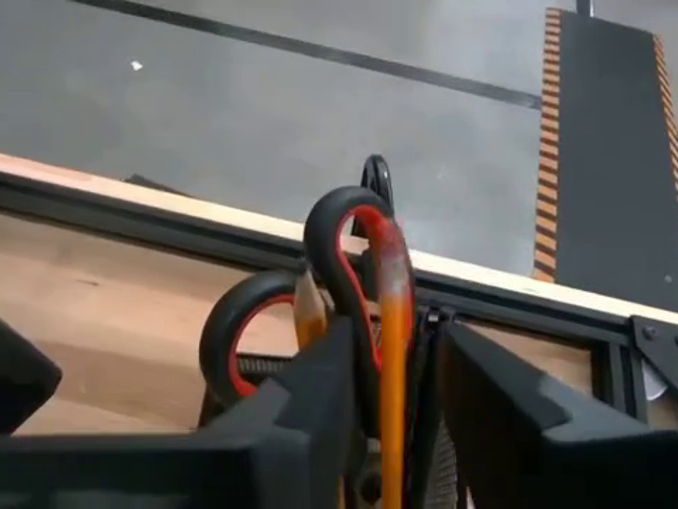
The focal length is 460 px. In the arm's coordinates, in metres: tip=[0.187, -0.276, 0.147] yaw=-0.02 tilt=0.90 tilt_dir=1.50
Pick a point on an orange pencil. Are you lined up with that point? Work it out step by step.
Orange pencil: at (389, 352)
Going straight down, the gripper lands at: (401, 337)
Offset right in the picture: about -0.003 m
Offset up in the picture: about -0.003 m
Picture right, in the arm's axes = (cos(yaw), sin(yaw)) = (cos(-0.02), sin(-0.02)) = (1.000, -0.020)
Picture up, in the arm's axes = (-sin(yaw), cos(yaw)) = (0.020, 1.000)
Move = offset right * picture right + offset up * picture up = -0.003 * (1.000, -0.020) + (-0.003) * (0.020, 1.000) = (-0.003, -0.003) m
Goal = tip + move = (0.187, -0.276) + (-0.003, -0.003) = (0.184, -0.279) m
Distance to move = sqrt((-0.003)^2 + (-0.003)^2) = 0.004 m
Lined up (within 0.02 m)? 0.004 < 0.02, so yes
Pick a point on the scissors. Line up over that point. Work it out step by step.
Scissors: at (318, 269)
Going straight down, the gripper lands at: (401, 337)
Offset right in the picture: about -0.020 m
Offset up in the picture: about 0.016 m
Picture right, in the arm's axes = (cos(yaw), sin(yaw)) = (cos(-0.02), sin(-0.02)) = (1.000, -0.020)
Picture up, in the arm's axes = (-sin(yaw), cos(yaw)) = (0.020, 1.000)
Move = offset right * picture right + offset up * picture up = -0.020 * (1.000, -0.020) + 0.016 * (0.020, 1.000) = (-0.020, 0.016) m
Goal = tip + move = (0.187, -0.276) + (-0.020, 0.016) = (0.167, -0.260) m
Distance to move = sqrt((-0.020)^2 + 0.016^2) = 0.026 m
Lined up already (within 0.02 m)? 0.026 >= 0.02, so no
